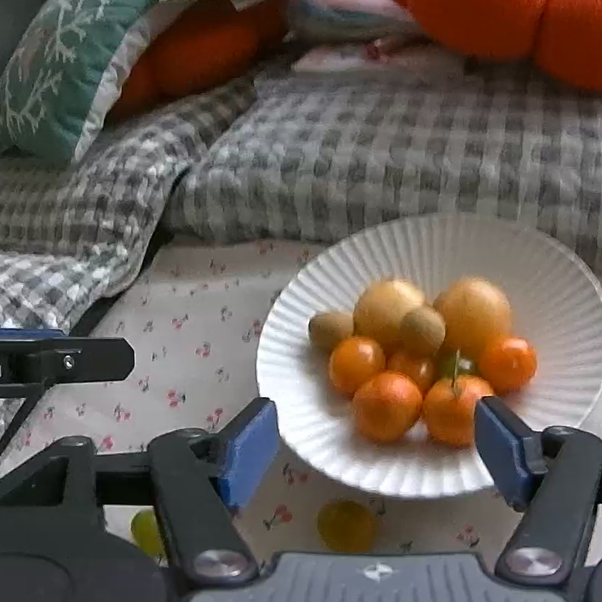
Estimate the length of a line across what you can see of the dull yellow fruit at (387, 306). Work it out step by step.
Physical size ≈ 4.2 cm
Edge pixels: (369, 337), (403, 280)
Size in the image = sqrt((403 - 369)^2 + (337 - 280)^2) = 66 px
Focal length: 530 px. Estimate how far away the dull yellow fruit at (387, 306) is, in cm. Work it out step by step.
Distance = focal length * physical size / size in the image = 530 * 4.2 / 66 = 33.7 cm
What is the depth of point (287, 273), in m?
0.431
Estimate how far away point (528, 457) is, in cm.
8.9
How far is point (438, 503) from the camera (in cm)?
27.3
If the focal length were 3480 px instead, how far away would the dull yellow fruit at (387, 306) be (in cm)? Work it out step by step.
Distance = focal length * physical size / size in the image = 3480 * 4.2 / 66 = 221.5 cm
